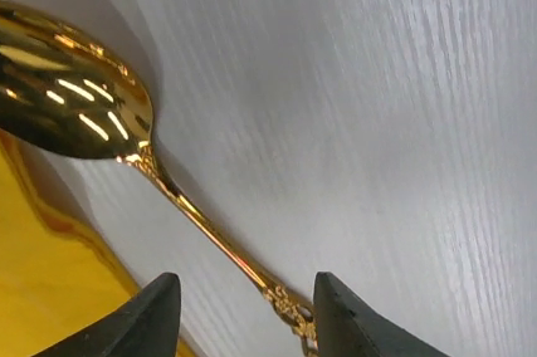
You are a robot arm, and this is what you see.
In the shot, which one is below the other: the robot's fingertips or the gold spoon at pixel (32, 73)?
The robot's fingertips.
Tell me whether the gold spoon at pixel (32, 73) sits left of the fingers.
Yes.
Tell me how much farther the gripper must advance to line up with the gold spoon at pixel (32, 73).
2.1 centimetres.
